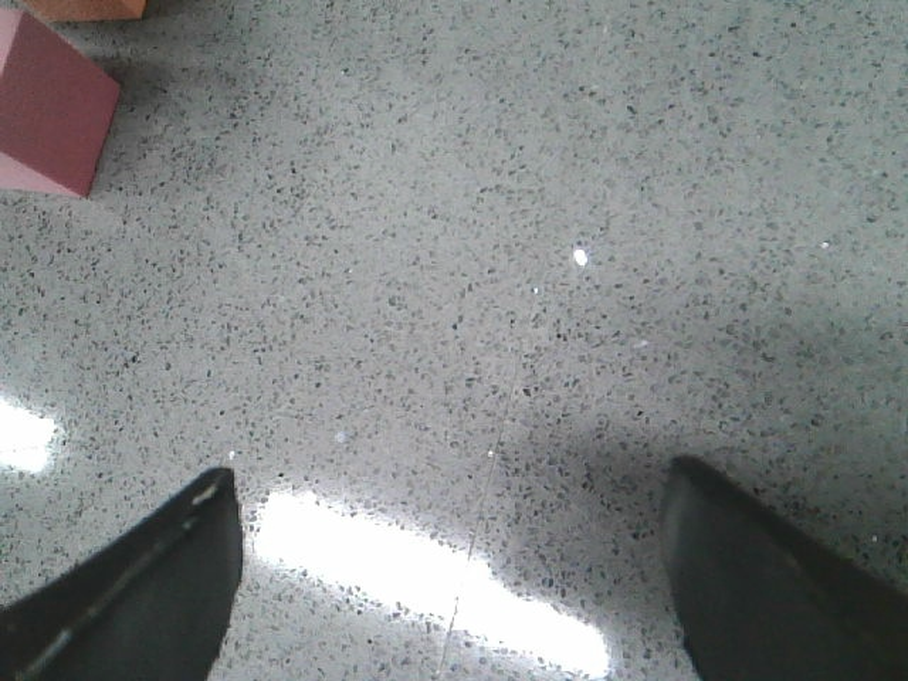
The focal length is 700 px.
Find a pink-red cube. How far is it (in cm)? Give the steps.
Location: (50, 107)
Edges: (59, 37), (59, 192)
Apparent size = 192 − 37 = 155 px
True size ≈ 6.7 cm
Depth = focal length × true size / apparent size = 700 × 6.7 / 155 = 30.3 cm
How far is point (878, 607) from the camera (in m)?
0.073
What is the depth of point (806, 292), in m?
0.245
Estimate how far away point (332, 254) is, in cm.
29.5
